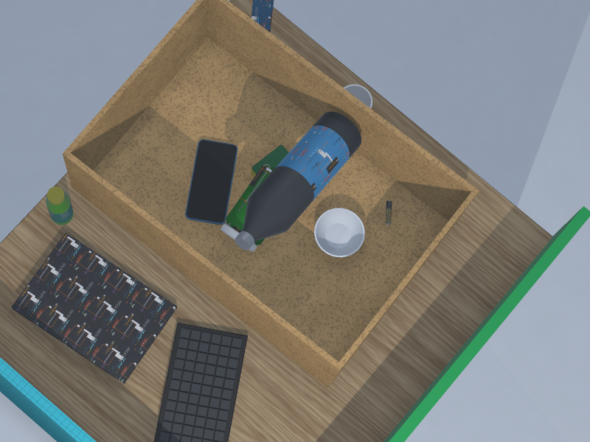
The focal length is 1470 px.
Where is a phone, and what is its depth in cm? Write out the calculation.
Position in the image: (211, 182)
Opposite edges: (204, 222), (218, 141)
Apparent span = sqrt((218 - 204)^2 + (222 - 141)^2) = 82 px
Actual span: about 15.7 cm
Depth = focal length * actual span / apparent span = 1470 * 15.7 / 82 = 281.5 cm
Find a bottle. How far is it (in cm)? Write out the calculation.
Position in the image: (299, 178)
Opposite edges: (276, 167), (313, 199)
Apparent span = sqrt((313 - 276)^2 + (199 - 167)^2) = 49 px
Actual span: about 8.5 cm
Depth = focal length * actual span / apparent span = 1470 * 8.5 / 49 = 255.0 cm
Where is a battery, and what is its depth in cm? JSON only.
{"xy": [389, 212], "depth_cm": 274.8}
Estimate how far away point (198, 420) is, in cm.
262.4
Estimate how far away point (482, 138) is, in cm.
378.1
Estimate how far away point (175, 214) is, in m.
2.729
